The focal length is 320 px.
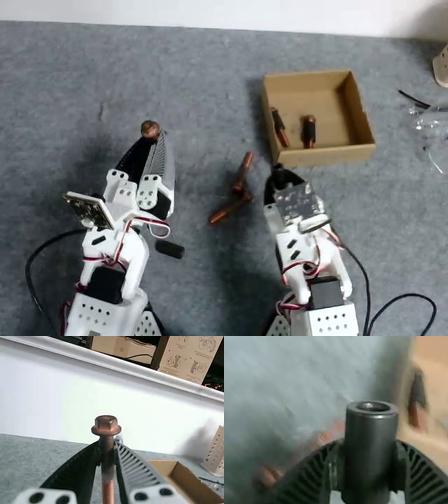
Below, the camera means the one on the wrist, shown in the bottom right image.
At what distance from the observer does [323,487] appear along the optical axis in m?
0.102

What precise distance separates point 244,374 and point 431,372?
0.167 meters

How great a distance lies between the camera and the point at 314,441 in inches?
8.92

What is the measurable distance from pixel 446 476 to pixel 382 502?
0.096ft

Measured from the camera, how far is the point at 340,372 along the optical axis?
0.912ft

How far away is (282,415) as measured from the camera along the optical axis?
9.42 inches

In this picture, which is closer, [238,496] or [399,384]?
[238,496]

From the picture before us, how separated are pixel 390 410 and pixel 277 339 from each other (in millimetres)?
195

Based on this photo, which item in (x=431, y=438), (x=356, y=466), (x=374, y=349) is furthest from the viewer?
(x=374, y=349)

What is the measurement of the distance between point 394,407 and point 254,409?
14.0 cm

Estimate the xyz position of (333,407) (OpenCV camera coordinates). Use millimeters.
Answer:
(-2, -10, 253)

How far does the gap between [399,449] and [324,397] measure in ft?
0.471

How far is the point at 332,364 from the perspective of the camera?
282mm

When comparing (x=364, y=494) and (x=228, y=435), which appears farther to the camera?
(x=228, y=435)

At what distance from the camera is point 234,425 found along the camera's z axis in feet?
0.746

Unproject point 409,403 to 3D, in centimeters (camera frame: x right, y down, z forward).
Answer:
(5.9, -1.3, 25.6)

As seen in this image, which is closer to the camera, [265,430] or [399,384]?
[265,430]

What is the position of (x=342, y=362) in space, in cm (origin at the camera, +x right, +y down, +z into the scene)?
(0.5, -5.1, 28.6)

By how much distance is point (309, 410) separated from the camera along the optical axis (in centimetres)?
24.7

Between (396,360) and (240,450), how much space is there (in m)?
0.163

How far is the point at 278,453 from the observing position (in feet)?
0.726

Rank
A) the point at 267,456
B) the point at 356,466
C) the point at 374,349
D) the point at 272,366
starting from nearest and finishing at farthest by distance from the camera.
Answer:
the point at 356,466 < the point at 267,456 < the point at 272,366 < the point at 374,349

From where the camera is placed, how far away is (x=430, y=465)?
0.356ft
